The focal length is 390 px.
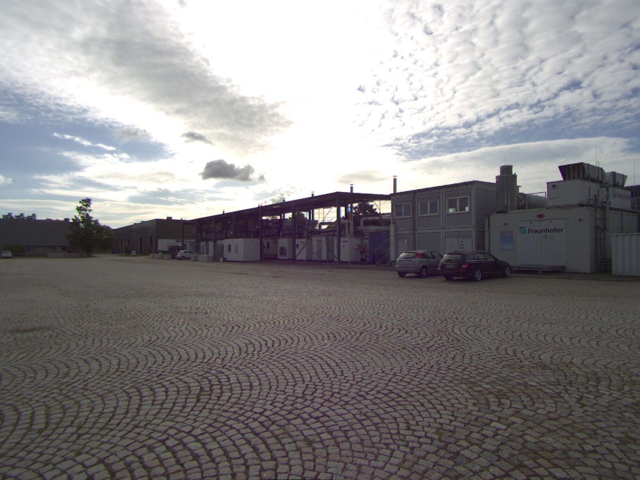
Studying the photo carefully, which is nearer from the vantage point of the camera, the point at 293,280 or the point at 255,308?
the point at 255,308

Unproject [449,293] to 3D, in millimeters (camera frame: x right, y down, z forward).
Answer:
(3874, 1559, 12038)

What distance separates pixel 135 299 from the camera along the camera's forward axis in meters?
10.3

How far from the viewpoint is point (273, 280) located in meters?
17.9

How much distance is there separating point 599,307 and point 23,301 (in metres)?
14.3

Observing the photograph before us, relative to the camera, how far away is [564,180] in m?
22.8

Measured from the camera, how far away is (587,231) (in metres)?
22.2

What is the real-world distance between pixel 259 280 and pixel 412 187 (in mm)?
17025

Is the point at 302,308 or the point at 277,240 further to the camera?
the point at 277,240

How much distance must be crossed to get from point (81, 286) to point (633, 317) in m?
16.3

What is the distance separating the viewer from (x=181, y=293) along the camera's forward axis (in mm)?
11729

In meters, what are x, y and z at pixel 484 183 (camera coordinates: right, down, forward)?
(11.42, -3.76, 28.02)

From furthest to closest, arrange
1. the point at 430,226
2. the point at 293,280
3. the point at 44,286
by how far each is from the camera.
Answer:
the point at 430,226
the point at 293,280
the point at 44,286

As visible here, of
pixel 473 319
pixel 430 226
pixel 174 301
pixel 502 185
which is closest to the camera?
pixel 473 319

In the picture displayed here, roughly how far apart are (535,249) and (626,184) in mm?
10813

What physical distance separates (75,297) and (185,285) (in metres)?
4.53

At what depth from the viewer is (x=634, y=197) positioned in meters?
28.3

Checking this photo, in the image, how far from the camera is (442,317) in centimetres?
773

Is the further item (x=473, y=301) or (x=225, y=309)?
(x=473, y=301)

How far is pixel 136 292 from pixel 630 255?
22859 mm

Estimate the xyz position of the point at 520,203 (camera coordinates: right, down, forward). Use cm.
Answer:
(1336, -233, 2702)

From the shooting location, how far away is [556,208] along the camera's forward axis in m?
23.1

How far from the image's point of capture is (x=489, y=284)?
16.7 m
